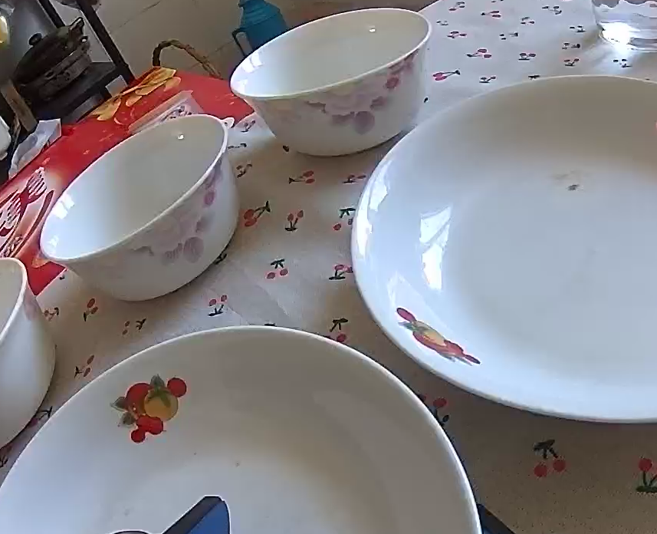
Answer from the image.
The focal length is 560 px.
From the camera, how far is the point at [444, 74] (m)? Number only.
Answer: 0.345
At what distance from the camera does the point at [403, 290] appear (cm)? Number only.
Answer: 19.8
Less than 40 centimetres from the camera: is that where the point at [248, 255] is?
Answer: yes
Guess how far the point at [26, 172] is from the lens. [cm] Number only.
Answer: 58.7
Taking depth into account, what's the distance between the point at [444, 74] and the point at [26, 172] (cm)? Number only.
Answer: 48.0
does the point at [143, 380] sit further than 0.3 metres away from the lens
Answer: no
